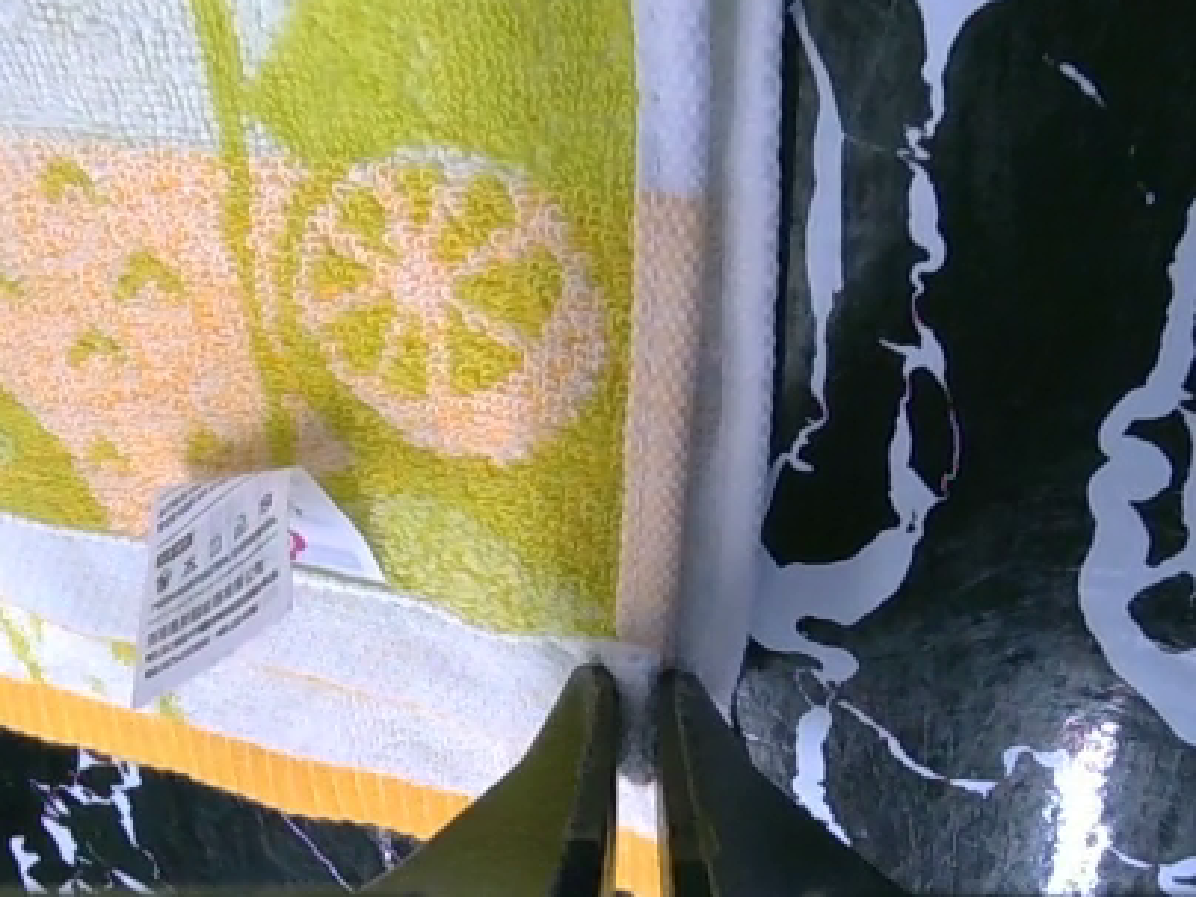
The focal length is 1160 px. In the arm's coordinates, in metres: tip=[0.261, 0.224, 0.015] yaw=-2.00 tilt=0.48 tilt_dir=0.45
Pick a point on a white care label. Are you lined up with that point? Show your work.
White care label: at (229, 537)
Going straight down, the gripper lands at: (637, 699)
Offset right in the image ≈ -0.052 m
Offset up in the image ≈ 0.019 m
Image right, in the arm's axes = (cos(yaw), sin(yaw)) = (cos(-2.00), sin(-2.00)) = (-0.416, -0.909)
Image up, in the arm's axes = (-sin(yaw), cos(yaw)) = (0.909, -0.416)
Move = offset right × image right + offset up × image up = -0.052 × (-0.416, -0.909) + 0.019 × (0.909, -0.416) = (0.039, 0.039) m
New position = tip + move = (0.261, 0.224) + (0.039, 0.039) = (0.300, 0.263) m
Length of the move = √(0.039² + 0.039²) = 0.055 m
Lined up (within 0.02 m)? 0.055 ≥ 0.02, so no
